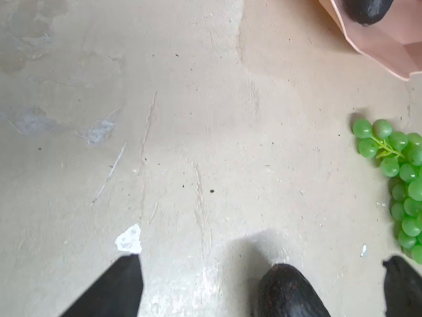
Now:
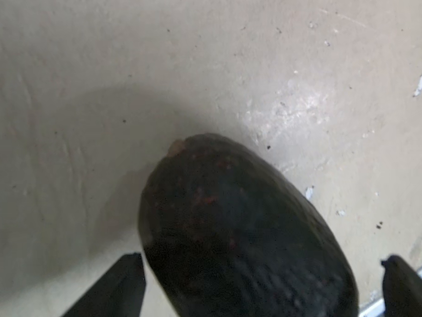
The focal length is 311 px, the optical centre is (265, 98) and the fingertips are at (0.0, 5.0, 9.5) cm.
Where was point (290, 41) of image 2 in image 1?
[306, 223]
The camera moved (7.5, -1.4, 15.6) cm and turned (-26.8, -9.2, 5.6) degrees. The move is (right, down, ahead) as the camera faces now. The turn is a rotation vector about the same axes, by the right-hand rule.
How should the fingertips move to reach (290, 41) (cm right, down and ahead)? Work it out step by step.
Match in image 1: (306, 223)
Lens distortion: small
With the camera's turn undone = (306, 223) rotated by (26.8, 9.2, -5.6) degrees = (359, 66)
Shift in x = 359 − 290 = 69 px
Pixels from centre = 359 − 265 = 94 px
Depth = (focal length × move right − pixels from centre × move ahead) ÷ shift = (311 × 7.5 − 94 × 15.6) ÷ 69 = (2332.5 − 1466.4) ÷ 69 = 866.1 ÷ 69 = 12.6 cm
Right of the camera ≈ 1.0 cm
Down from the camera ≈ -2.1 cm
From the fingertips = (right, down, depth) − fingertips = (1.0, -2.1, 12.6) − (0.0, 5.0, 9.5) = (1.0, -7.1, 3.1) cm
Between the fingers? no
